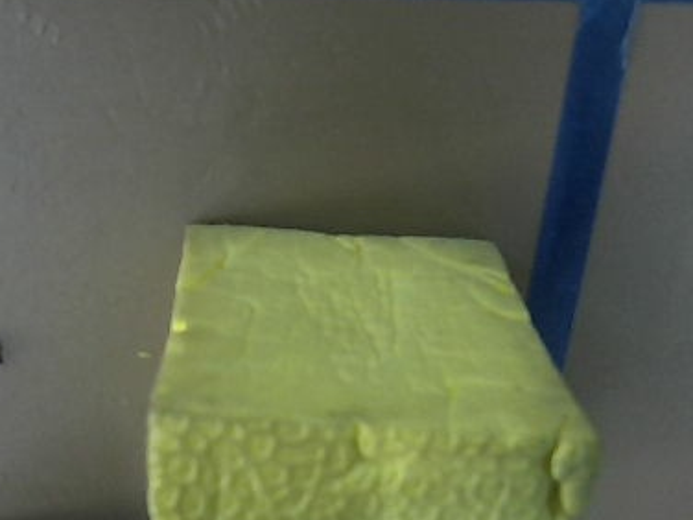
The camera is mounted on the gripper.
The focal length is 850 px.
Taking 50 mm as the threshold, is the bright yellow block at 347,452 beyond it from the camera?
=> Yes.
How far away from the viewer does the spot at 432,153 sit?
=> Approximately 161 mm.
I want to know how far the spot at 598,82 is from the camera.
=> Approximately 158 mm.
